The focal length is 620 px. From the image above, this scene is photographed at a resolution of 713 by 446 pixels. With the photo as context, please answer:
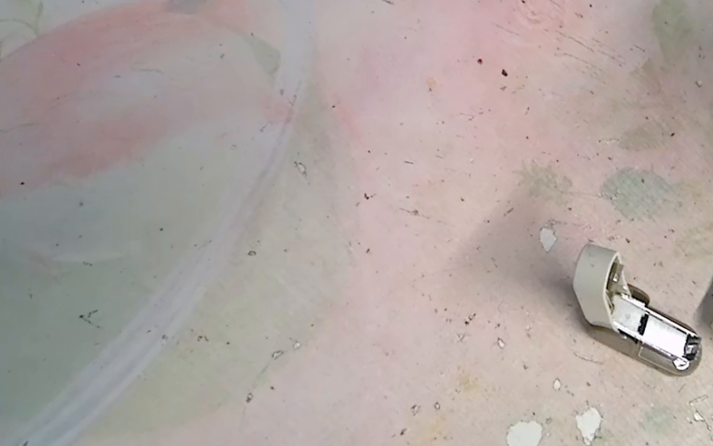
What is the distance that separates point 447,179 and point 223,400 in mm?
146

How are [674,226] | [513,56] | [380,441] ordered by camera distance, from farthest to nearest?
1. [513,56]
2. [674,226]
3. [380,441]

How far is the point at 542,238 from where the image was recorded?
0.332 m

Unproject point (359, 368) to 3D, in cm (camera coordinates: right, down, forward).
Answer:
(0.6, 6.6, 31.8)

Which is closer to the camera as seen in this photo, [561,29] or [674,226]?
[674,226]

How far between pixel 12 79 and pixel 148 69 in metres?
0.058

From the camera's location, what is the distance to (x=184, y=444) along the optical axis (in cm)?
31.4

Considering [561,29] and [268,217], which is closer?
[268,217]

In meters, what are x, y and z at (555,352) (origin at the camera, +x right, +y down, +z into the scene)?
(0.106, 0.065, 0.317)

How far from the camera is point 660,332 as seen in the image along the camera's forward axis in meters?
0.304

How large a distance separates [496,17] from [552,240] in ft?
0.435

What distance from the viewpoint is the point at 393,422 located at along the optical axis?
12.28 inches

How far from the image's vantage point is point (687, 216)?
1.091ft

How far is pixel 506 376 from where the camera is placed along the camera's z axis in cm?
31.5

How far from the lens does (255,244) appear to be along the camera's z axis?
13.18 inches

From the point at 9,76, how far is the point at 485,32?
23.9cm

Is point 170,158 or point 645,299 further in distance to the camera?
point 170,158

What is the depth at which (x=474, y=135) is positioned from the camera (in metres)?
0.347

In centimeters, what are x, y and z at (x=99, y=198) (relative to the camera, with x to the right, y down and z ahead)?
(-11.4, -1.2, 34.2)

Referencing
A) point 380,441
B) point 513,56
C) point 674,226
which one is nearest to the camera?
point 380,441

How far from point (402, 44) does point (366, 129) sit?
0.054 meters

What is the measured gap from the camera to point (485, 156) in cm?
34.3

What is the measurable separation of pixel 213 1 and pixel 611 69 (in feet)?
0.756
